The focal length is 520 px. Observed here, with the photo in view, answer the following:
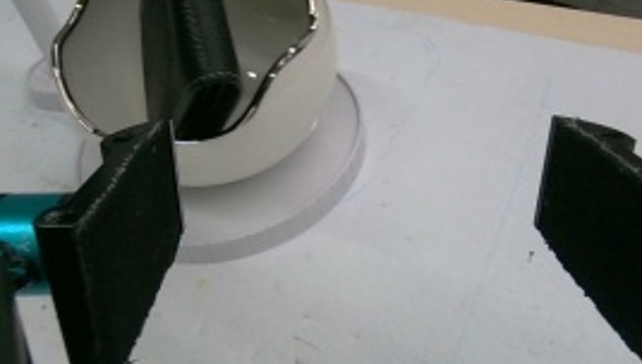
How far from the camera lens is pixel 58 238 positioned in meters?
0.070

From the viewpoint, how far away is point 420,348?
0.711 feet

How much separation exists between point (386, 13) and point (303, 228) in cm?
21.3

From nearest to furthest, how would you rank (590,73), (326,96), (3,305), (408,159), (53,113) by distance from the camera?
(3,305), (326,96), (408,159), (590,73), (53,113)

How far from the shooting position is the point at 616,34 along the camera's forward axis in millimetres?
381

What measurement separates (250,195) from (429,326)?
0.357 ft

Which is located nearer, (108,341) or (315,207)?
(108,341)

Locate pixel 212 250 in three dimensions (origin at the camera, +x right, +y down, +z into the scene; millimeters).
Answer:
(-53, 33, 252)

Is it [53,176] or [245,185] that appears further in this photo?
[53,176]

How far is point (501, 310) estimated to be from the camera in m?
0.225

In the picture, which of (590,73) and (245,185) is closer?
(245,185)

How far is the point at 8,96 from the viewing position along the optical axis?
1.228 ft

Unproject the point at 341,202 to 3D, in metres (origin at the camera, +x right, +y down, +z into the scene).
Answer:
(0.011, 0.011, 0.275)

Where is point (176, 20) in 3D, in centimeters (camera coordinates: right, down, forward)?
(-5.0, -5.6, 17.9)

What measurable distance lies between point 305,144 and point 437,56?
129 millimetres

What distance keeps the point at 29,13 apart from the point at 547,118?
1.065 ft

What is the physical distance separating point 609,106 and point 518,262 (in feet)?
0.427

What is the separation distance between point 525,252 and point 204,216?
155 mm

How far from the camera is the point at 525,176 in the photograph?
0.275 meters

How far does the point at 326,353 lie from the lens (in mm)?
219

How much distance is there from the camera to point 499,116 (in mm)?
309

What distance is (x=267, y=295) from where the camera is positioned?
0.241 meters

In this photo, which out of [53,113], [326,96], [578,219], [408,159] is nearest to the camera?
[578,219]
